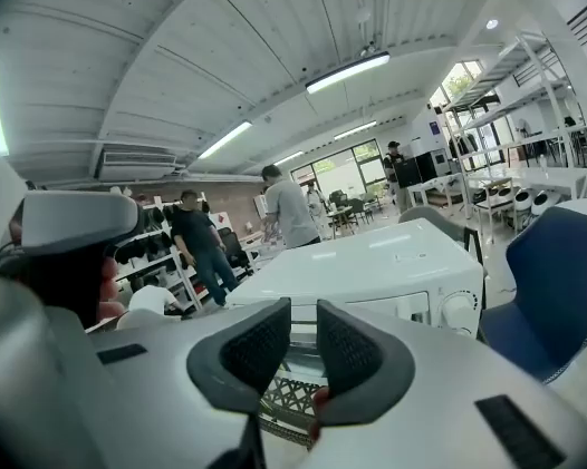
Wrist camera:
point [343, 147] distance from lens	431 cm
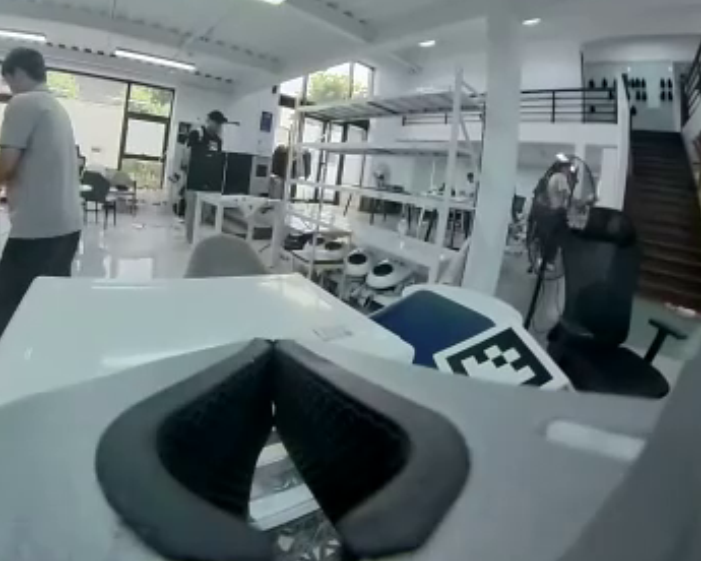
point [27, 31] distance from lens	150 cm
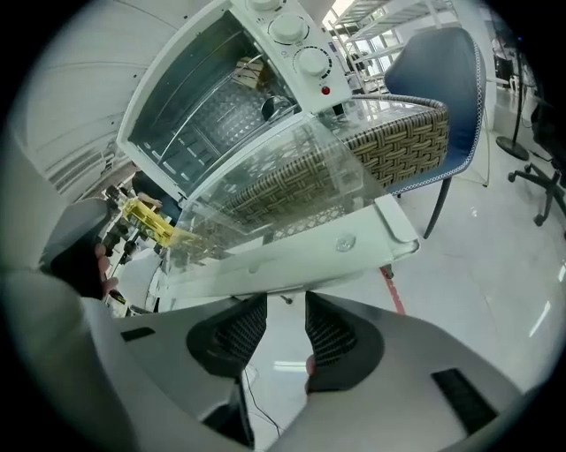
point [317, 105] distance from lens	15 cm
